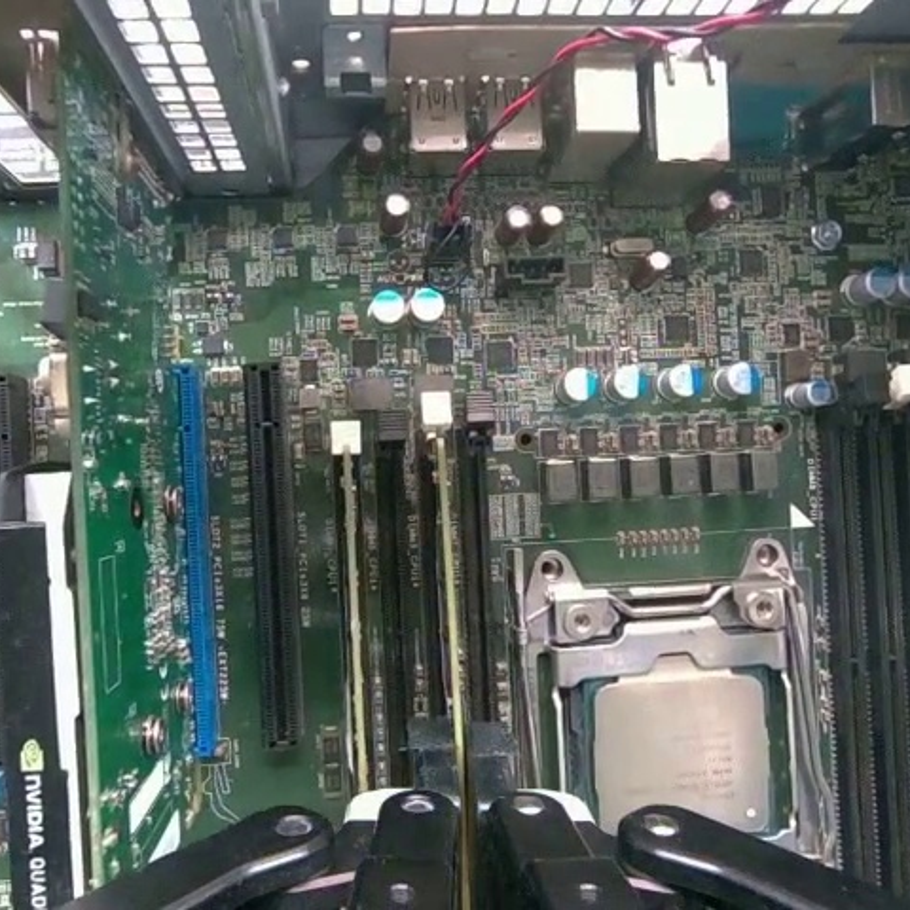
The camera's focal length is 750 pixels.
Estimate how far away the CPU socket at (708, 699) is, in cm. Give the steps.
Physical span ≈ 7.4 cm
Endpoints: (526, 708), (816, 695)
Apparent span = √((816 - 526)² + (708 - 695)²) = 290 px
Depth = focal length × physical span / apparent span = 750 × 7.4 / 290 = 19.1 cm
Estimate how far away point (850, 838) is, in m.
0.190
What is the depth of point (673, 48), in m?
0.159
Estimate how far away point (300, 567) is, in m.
0.182
